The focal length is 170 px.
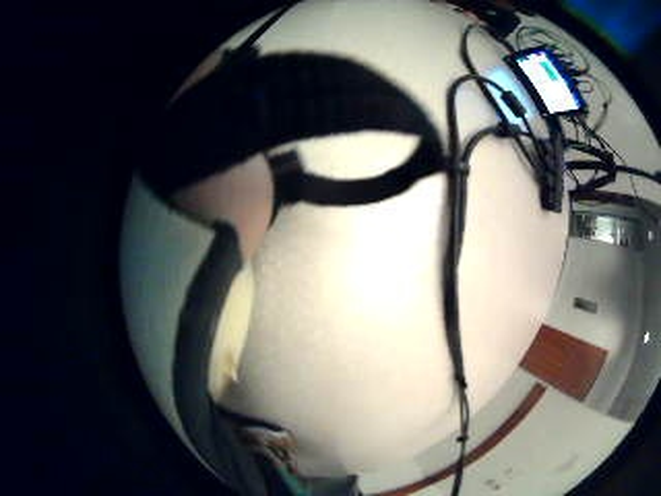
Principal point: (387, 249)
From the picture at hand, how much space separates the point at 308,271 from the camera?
0.209ft

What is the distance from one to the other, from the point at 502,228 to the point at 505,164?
0.050 m

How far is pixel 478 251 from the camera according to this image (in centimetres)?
9.2

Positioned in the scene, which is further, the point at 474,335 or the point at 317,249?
the point at 474,335

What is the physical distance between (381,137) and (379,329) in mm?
89

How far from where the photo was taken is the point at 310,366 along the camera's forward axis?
0.067m

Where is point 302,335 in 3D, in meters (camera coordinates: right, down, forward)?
(-0.039, 0.039, 0.065)

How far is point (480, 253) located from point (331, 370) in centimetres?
10.8

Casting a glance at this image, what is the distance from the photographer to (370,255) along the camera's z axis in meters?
0.071

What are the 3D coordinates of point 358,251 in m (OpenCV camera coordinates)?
(-0.012, 0.000, 0.069)

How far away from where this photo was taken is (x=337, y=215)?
6.5cm

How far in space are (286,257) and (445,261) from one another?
7.3cm

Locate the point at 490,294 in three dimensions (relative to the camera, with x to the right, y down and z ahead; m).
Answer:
(0.071, 0.031, 0.101)

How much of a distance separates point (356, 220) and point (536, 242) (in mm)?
155

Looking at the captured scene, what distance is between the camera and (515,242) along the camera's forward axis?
0.339 feet

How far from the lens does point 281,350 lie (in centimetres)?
6.2

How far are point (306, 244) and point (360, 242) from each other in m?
0.022

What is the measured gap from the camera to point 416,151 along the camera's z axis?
7.0 centimetres

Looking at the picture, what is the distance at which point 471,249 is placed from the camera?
90mm

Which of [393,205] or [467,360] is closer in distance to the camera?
[393,205]

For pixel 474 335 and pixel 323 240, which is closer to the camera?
pixel 323 240
